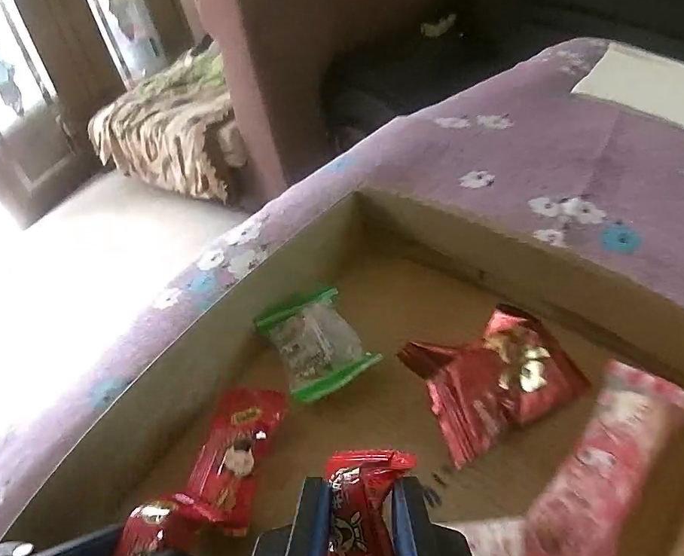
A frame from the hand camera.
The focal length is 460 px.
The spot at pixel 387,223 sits 23.2 centimeters from the camera.
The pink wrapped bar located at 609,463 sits 12.8 centimeters from the camera.
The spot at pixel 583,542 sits 11.5 centimeters from the camera.
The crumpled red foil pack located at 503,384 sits 15.3 centimeters from the camera.
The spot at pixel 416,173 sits 29.4 centimeters from the camera.
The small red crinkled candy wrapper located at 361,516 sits 10.8 centimeters from the camera.
